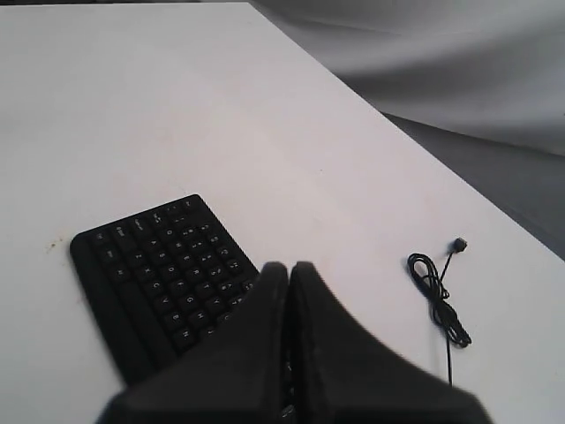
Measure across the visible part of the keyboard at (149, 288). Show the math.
True size ≈ 14.8 cm
Edges: (94, 315), (238, 246)
Size in pixels = sqrt((238 - 94)^2 + (315 - 246)^2) = 160 px
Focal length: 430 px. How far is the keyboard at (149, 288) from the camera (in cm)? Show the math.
Depth = focal length * true size / size in pixels = 430 * 14.8 / 160 = 39.8 cm
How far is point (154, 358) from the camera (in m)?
0.357
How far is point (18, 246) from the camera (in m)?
0.426
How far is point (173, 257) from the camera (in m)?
0.432
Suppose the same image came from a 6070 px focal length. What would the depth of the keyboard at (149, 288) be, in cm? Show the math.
Depth = focal length * true size / size in pixels = 6070 * 14.8 / 160 = 561.5 cm
